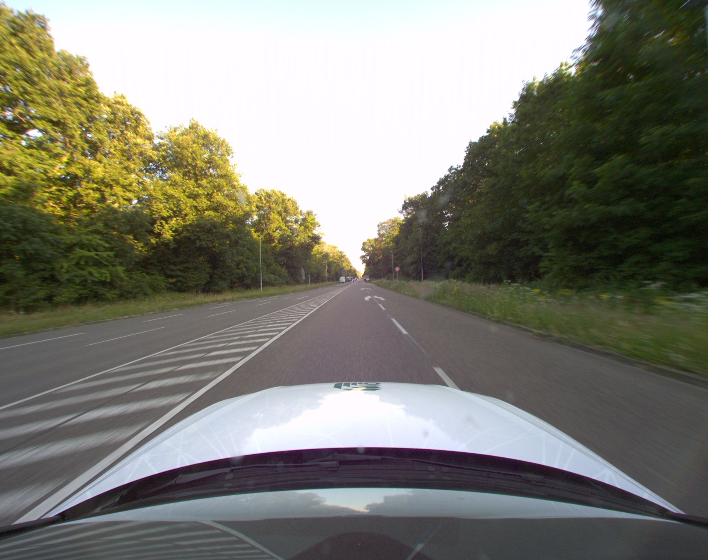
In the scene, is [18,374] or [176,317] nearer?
[18,374]

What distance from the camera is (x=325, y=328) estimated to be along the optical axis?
9.13m

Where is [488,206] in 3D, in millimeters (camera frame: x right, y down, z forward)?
(9338, -5010, 19680)

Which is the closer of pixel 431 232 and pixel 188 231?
pixel 188 231

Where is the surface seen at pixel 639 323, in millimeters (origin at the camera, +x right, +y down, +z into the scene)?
(5597, 848, 5620)

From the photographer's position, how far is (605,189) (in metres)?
10.8

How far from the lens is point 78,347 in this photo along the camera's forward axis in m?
8.61

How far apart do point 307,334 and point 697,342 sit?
7.70 meters

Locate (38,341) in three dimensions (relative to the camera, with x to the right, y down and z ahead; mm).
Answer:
(-11745, 2258, 10598)

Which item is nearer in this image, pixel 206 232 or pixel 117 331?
pixel 117 331

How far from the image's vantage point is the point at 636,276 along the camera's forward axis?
10.9 m

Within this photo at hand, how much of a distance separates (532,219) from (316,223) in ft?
161

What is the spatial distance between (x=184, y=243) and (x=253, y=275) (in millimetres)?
12224

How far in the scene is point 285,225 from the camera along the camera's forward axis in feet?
199

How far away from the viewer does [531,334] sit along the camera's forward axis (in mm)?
7584

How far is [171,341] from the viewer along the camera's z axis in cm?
816

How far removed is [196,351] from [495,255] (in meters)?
20.4

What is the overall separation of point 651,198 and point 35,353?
73.4 ft

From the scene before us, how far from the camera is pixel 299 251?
197 ft

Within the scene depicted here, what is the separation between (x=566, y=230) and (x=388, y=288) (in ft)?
98.5

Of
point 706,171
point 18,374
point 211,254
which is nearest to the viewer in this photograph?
point 18,374

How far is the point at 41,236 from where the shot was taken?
16945 mm

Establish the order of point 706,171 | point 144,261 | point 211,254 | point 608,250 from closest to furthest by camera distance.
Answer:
point 706,171
point 608,250
point 144,261
point 211,254
